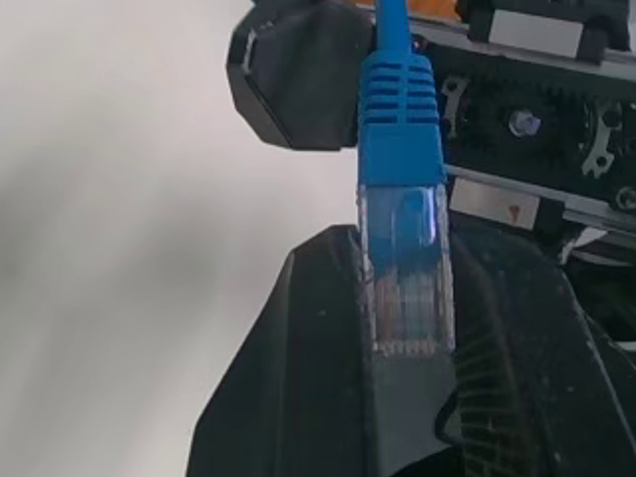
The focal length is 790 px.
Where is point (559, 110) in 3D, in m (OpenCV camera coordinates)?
(0.050, -0.027, 0.160)

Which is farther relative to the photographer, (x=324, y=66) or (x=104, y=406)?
(x=104, y=406)

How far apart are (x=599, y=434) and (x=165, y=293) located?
255 millimetres

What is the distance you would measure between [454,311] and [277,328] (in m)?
0.024

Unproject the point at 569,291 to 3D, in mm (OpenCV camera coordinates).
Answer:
(25, 5, 78)

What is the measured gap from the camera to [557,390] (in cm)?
6.7

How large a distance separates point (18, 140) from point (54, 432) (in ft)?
0.376

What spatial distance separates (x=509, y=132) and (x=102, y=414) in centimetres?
15.4

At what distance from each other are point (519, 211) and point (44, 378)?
0.150 m

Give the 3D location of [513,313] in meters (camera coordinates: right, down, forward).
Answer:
(0.019, 0.007, 0.075)

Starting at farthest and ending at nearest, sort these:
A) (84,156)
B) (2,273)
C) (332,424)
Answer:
(84,156) > (2,273) > (332,424)

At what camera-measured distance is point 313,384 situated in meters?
0.068

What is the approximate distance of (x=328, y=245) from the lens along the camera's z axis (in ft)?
0.295

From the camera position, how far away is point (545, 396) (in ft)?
0.216

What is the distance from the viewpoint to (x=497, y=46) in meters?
0.164

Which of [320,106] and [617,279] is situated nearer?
[320,106]

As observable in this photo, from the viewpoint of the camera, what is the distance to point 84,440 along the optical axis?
9.28 inches

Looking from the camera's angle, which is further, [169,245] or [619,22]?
[169,245]

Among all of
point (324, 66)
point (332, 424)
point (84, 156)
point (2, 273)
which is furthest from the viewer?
point (84, 156)

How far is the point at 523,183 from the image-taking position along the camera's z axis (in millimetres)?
161

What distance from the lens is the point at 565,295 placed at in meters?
0.077

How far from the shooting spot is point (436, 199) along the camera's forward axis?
0.095m
